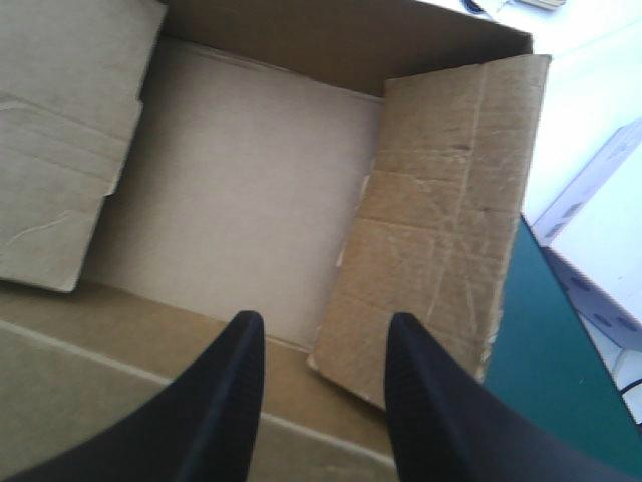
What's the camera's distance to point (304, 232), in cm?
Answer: 33.1
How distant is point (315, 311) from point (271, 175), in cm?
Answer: 9.7
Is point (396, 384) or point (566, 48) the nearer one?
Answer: point (396, 384)
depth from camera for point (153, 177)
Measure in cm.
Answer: 34.3
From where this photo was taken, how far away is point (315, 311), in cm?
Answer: 32.4
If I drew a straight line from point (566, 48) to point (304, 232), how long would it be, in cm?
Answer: 25.5
